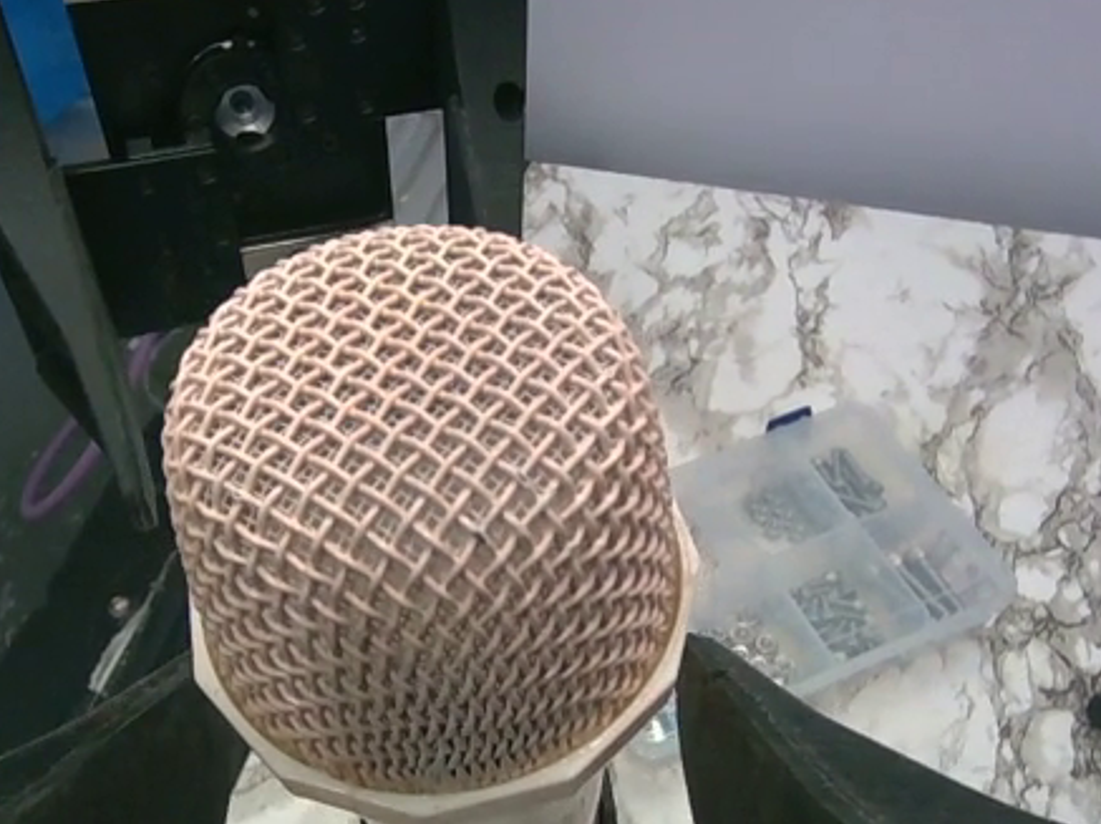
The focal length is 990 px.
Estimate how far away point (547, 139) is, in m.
0.762
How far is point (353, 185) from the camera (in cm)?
27.3
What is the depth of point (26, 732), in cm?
49.8
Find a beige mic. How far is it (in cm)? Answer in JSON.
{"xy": [439, 550], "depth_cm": 8.9}
